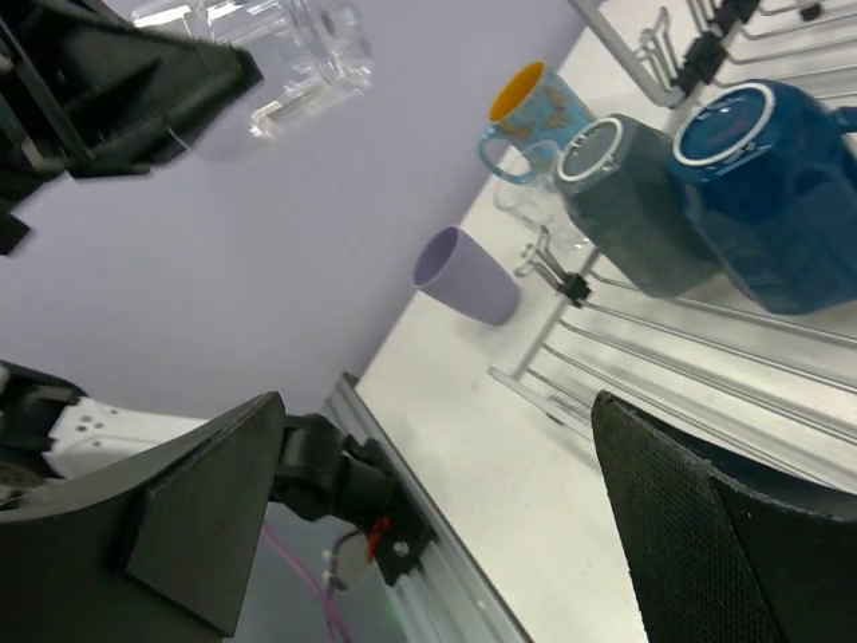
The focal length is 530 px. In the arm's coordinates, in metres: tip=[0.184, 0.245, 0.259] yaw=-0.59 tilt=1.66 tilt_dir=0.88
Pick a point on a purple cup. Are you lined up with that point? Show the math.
Purple cup: at (457, 273)
Spot straight below the gripper: (805, 609)
Offset right in the image ≈ -0.137 m
Offset up in the image ≈ 0.328 m
Image right, in the arm's axes = (cos(yaw), sin(yaw)) = (cos(-0.59), sin(-0.59)) = (0.831, -0.556)
Image up, in the arm's axes = (-sin(yaw), cos(yaw)) = (0.556, 0.831)
Move = offset right * image right + offset up * image up = -0.137 * (0.831, -0.556) + 0.328 * (0.556, 0.831) = (0.069, 0.349) m
Target = tip + move = (0.184, 0.245) + (0.069, 0.349) = (0.253, 0.594) m
Distance to move = sqrt(0.069^2 + 0.349^2) = 0.356 m
Lined up (within 0.02 m)? 0.356 >= 0.02, so no
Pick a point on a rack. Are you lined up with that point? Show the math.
Rack: at (757, 382)
Spot straight below the gripper: (805, 609)
Offset right in the image ≈ 0.034 m (measured in the arm's xy plane; from this camera angle, the point appears left of the landing spot)
Offset up in the image ≈ 0.127 m
Image right, in the arm's axes = (cos(yaw), sin(yaw)) = (cos(-0.59), sin(-0.59)) = (0.831, -0.556)
Image up, in the arm's axes = (-sin(yaw), cos(yaw)) = (0.556, 0.831)
Move = offset right * image right + offset up * image up = 0.034 * (0.831, -0.556) + 0.127 * (0.556, 0.831) = (0.099, 0.087) m
Target = tip + move = (0.184, 0.245) + (0.099, 0.087) = (0.283, 0.332) m
Distance to move = sqrt(0.099^2 + 0.087^2) = 0.132 m
Lined up (within 0.02 m)? 0.132 >= 0.02, so no
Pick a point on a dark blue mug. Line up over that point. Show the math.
Dark blue mug: at (763, 164)
Spot straight below the gripper: (805, 609)
Offset right in the image ≈ 0.105 m (measured in the arm's xy plane; from this camera angle, the point appears left of the landing spot)
Offset up in the image ≈ 0.118 m
Image right, in the arm's axes = (cos(yaw), sin(yaw)) = (cos(-0.59), sin(-0.59)) = (0.831, -0.556)
Image up, in the arm's axes = (-sin(yaw), cos(yaw)) = (0.556, 0.831)
Move = offset right * image right + offset up * image up = 0.105 * (0.831, -0.556) + 0.118 * (0.556, 0.831) = (0.153, 0.040) m
Target = tip + move = (0.184, 0.245) + (0.153, 0.040) = (0.337, 0.285) m
Distance to move = sqrt(0.153^2 + 0.040^2) = 0.158 m
Lined up before moving (within 0.02 m)? 0.158 >= 0.02, so no
